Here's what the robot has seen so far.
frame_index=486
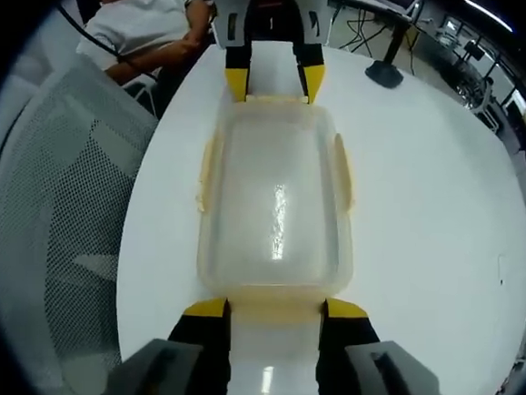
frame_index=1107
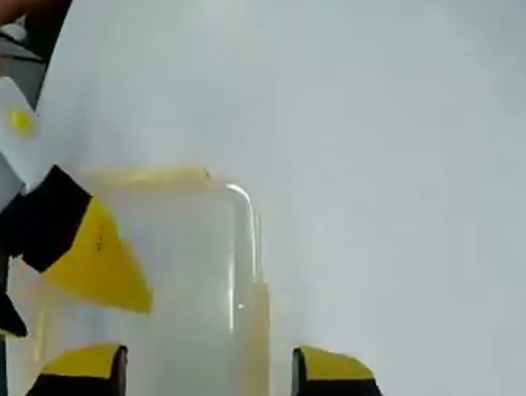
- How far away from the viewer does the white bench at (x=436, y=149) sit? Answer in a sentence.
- The image puts the white bench at (x=436, y=149) at a depth of 10.2 inches.
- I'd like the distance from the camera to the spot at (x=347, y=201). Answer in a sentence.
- Measured from the camera, the spot at (x=347, y=201) is 9.4 inches away.
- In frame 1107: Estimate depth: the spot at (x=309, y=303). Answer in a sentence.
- The z-distance from the camera to the spot at (x=309, y=303) is 8.2 inches.
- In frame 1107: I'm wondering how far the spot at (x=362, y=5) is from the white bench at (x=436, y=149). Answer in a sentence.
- A string stretched from the white bench at (x=436, y=149) to the spot at (x=362, y=5) would measure 8.3 inches.
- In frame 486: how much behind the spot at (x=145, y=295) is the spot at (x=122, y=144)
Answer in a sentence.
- The difference in camera distance, the spot at (x=122, y=144) minus the spot at (x=145, y=295), is 1.8 inches.
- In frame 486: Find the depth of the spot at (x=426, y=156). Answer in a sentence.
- The range from the camera to the spot at (x=426, y=156) is 7.4 inches.
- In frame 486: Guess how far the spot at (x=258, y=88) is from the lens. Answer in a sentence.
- The distance between the camera and the spot at (x=258, y=88) comes out to 9.1 inches.
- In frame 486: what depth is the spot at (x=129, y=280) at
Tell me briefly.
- The spot at (x=129, y=280) is at a depth of 5.5 inches.
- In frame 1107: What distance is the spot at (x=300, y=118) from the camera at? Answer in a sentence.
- From the lens, the spot at (x=300, y=118) is about 10.6 inches away.
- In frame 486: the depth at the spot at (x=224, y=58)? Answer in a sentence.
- Judging by eye, the spot at (x=224, y=58) is 10.9 inches from the camera.
